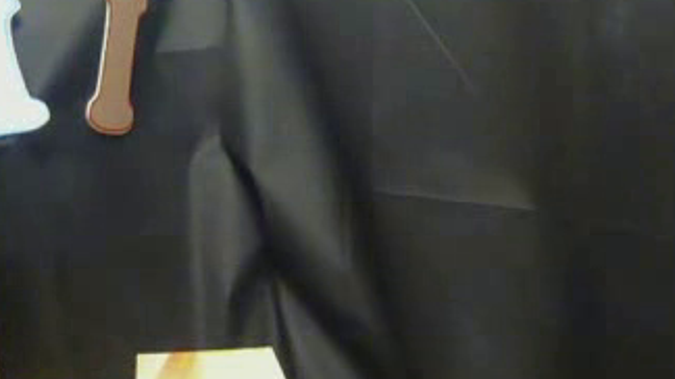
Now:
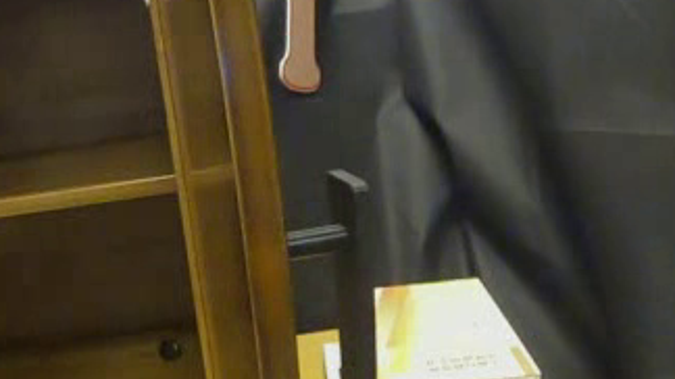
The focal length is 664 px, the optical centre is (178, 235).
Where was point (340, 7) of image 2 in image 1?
[165, 45]
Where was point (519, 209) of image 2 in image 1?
[330, 268]
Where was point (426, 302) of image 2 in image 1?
[210, 375]
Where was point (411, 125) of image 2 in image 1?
[225, 174]
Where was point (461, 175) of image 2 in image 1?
[273, 229]
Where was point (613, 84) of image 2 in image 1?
[437, 145]
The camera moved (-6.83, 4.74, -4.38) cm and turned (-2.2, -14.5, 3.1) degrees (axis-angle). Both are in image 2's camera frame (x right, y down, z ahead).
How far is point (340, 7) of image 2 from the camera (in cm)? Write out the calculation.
In image 1: (165, 45)
Lens distortion: too large to triangulate
Depth ≈ 121.8 cm
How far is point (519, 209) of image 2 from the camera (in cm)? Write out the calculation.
In image 1: (330, 268)
Lens distortion: too large to triangulate
Depth ≈ 102.7 cm
